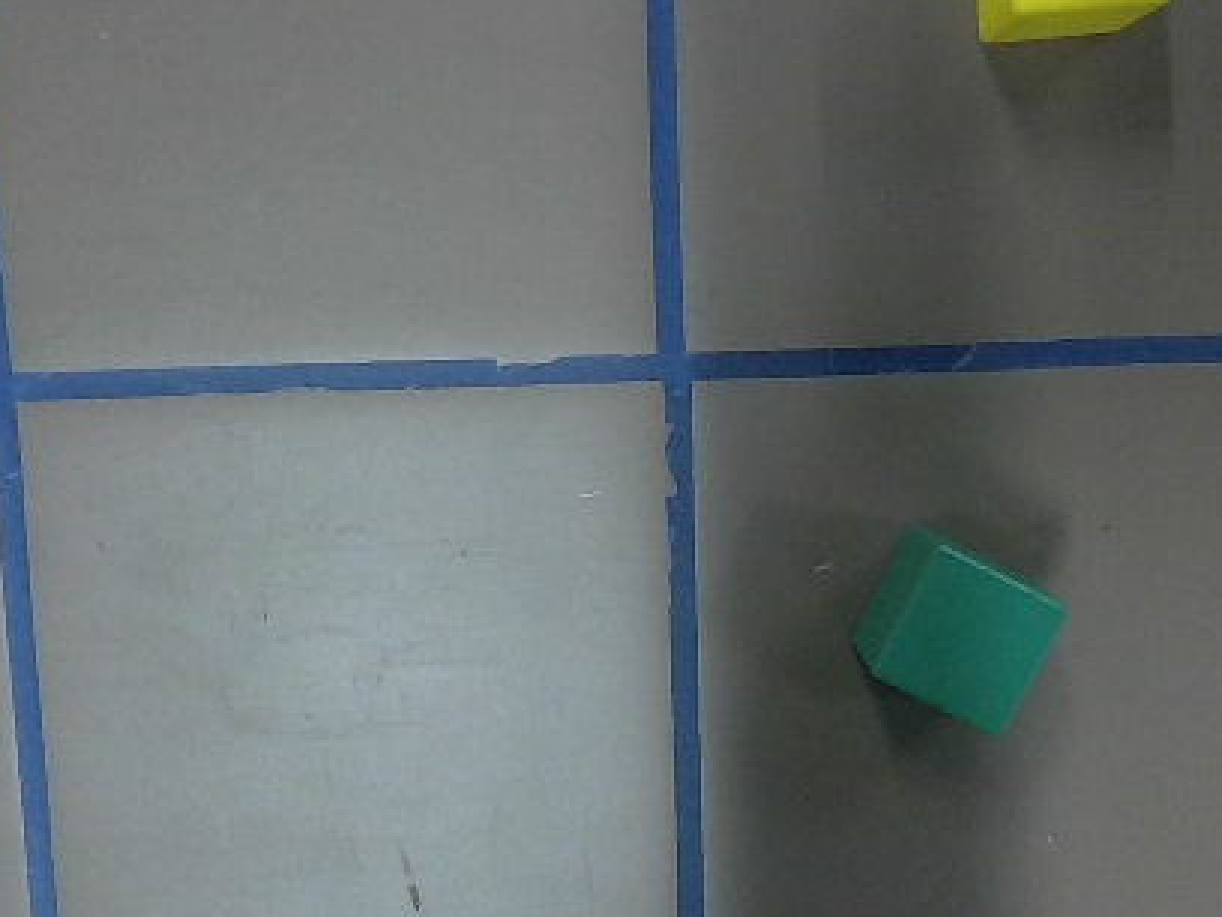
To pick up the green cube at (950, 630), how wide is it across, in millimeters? 59
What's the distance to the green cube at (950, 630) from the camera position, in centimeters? 45.2
